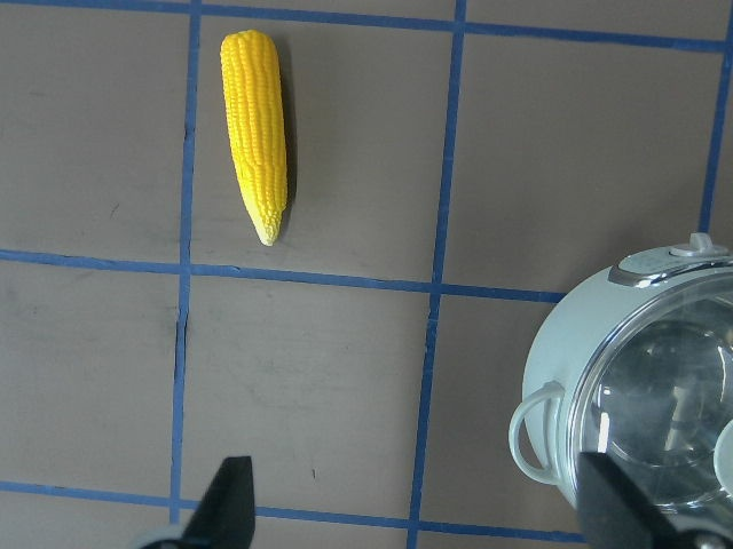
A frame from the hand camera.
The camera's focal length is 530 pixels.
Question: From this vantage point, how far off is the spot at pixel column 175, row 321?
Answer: 20.1 inches

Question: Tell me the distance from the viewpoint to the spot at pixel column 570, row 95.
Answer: 18.9 inches

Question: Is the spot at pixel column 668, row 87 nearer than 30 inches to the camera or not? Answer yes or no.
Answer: yes

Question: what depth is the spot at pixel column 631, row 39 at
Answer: 18.6 inches

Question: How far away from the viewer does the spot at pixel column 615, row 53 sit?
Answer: 18.7 inches

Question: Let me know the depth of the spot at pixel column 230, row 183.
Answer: 19.6 inches

